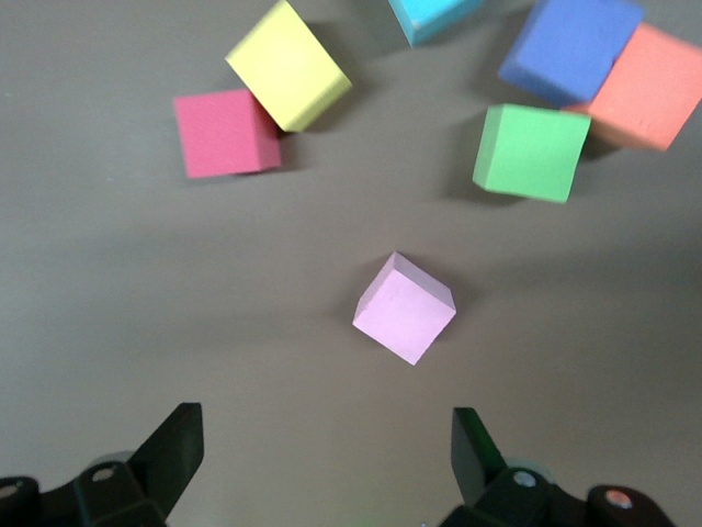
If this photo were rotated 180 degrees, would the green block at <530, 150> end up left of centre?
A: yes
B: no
A
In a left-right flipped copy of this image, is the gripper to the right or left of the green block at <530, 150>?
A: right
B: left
A
